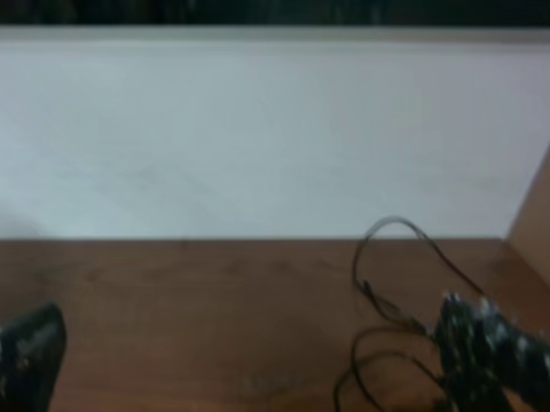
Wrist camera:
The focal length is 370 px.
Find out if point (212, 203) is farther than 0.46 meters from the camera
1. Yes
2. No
1.
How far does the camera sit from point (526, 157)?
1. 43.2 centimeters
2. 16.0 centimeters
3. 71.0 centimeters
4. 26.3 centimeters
3.
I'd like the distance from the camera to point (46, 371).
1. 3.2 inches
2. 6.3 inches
1.
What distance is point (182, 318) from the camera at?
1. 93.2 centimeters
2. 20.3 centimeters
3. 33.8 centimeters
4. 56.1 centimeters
4.
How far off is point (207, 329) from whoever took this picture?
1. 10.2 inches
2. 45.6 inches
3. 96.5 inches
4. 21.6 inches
4.
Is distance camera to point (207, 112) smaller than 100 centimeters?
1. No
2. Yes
2.
